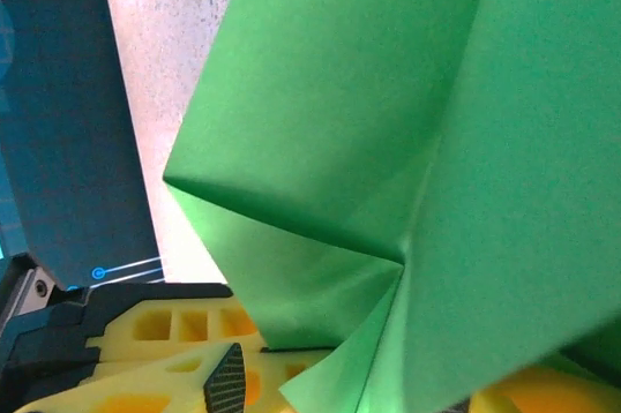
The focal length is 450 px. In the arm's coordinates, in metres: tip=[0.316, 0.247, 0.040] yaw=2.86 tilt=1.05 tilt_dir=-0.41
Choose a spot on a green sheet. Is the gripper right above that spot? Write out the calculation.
Green sheet: at (433, 172)
Going straight down, the gripper lands at: (388, 344)
Error right in the picture ≈ 0.003 m
Error up in the picture ≈ 0.039 m
Picture right, in the arm's axes = (cos(yaw), sin(yaw)) = (cos(2.86), sin(2.86)) = (-0.961, 0.278)
Picture up, in the arm's axes = (-sin(yaw), cos(yaw)) = (-0.278, -0.961)
Move = error right * picture right + error up * picture up = 0.003 * (-0.961, 0.278) + 0.039 * (-0.278, -0.961) = (-0.014, -0.037) m
New position = tip + move = (0.316, 0.247) + (-0.014, -0.037) = (0.302, 0.210) m
Distance to move = sqrt((-0.014)^2 + (-0.037)^2) = 0.040 m
Lined up (within 0.02 m)? 0.040 >= 0.02, so no
